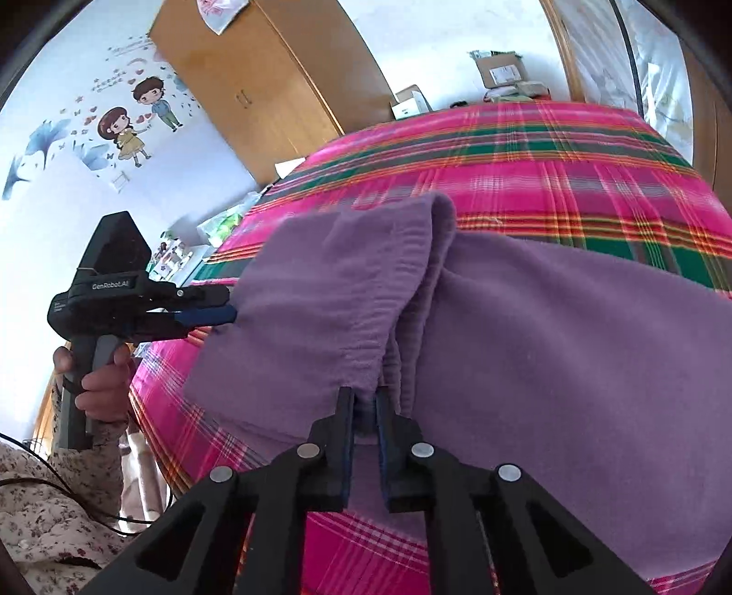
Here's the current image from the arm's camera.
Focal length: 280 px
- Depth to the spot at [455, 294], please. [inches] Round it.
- Roughly 6 in from the viewpoint.
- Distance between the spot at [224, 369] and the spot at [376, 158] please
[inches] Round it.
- Just about 15 in.
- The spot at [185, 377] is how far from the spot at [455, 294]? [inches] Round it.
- Roughly 12 in.
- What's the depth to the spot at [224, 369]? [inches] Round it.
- Maybe 8 in.
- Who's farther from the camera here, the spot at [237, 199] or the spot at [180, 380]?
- My answer is the spot at [237, 199].
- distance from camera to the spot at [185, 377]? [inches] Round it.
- 10 in or so.
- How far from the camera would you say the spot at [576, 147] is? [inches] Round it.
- Somewhere near 9 in.
